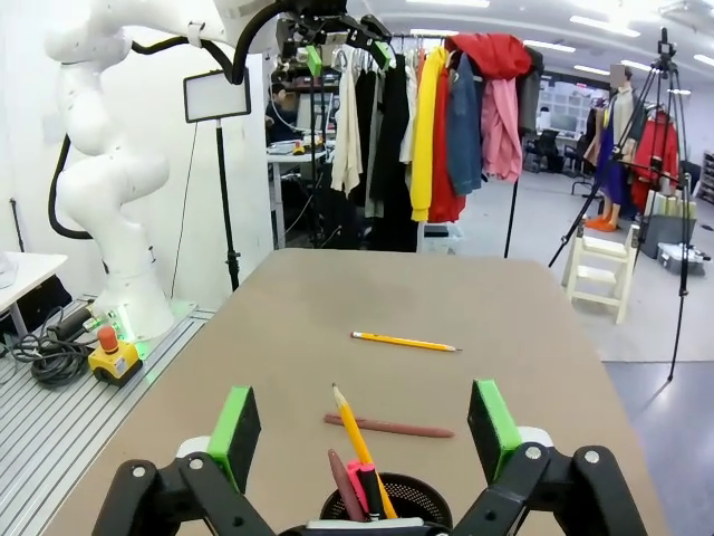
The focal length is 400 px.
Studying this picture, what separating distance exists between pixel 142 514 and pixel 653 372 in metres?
2.473

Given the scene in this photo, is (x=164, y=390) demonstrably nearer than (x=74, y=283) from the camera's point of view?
Yes

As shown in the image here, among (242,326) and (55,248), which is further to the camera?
(55,248)

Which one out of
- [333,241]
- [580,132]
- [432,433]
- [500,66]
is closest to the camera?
[432,433]

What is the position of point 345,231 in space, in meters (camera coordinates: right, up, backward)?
(-0.102, 0.378, -3.175)

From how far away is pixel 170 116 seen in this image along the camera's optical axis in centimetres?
150.4

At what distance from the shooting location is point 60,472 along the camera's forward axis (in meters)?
0.459

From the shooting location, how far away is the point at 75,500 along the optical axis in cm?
29.9

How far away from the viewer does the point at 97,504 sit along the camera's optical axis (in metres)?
0.303

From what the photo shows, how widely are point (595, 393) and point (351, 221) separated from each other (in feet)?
9.204

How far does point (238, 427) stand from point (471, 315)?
55.5 centimetres

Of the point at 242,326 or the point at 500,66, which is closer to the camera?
the point at 242,326

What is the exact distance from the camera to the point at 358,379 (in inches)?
19.65

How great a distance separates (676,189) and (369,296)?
166.14 inches

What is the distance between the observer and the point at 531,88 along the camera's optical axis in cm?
158.6

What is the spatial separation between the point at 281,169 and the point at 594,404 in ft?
11.003

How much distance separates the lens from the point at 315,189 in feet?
9.619

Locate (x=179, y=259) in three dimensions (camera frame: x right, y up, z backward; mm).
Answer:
(-856, 97, -1812)

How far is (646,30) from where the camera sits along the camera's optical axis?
11.466ft

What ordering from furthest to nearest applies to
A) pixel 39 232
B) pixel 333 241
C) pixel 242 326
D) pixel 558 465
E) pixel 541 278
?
1. pixel 333 241
2. pixel 39 232
3. pixel 541 278
4. pixel 242 326
5. pixel 558 465

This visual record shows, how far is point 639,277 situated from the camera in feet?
9.328

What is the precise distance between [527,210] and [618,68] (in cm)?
201.8

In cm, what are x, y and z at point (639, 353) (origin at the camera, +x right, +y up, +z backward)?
(167.0, -43.6, -197.8)
